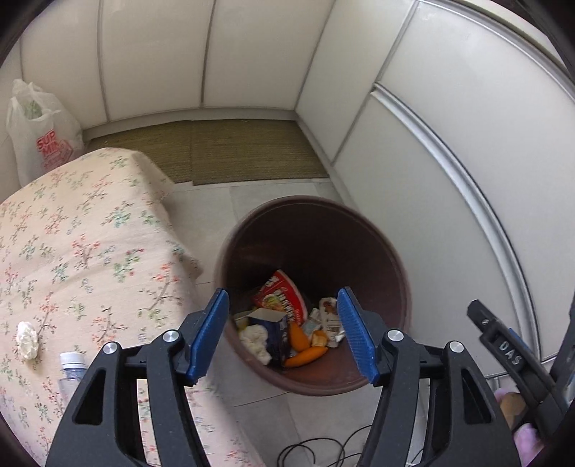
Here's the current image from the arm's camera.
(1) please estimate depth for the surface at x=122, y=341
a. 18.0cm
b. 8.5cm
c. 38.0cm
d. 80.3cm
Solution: a
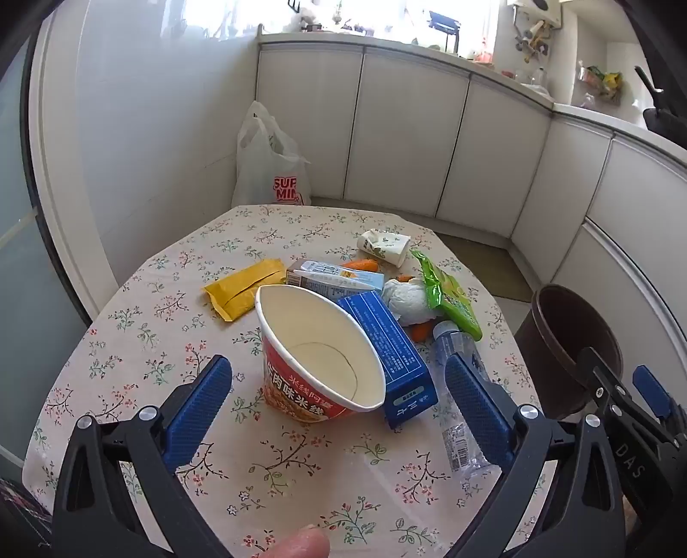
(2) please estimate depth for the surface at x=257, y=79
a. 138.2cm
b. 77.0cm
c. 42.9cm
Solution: b
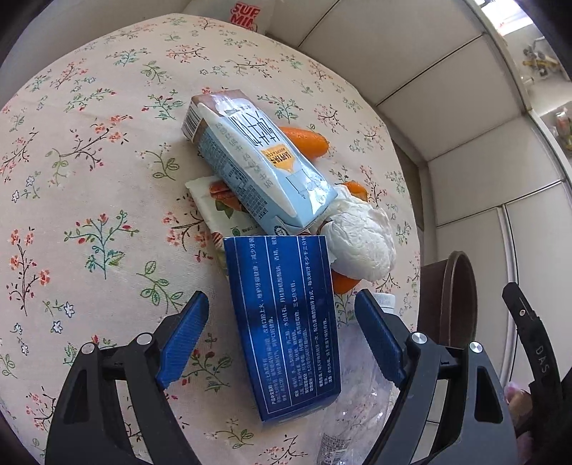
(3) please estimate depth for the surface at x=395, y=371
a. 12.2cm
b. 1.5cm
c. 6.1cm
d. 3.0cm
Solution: c
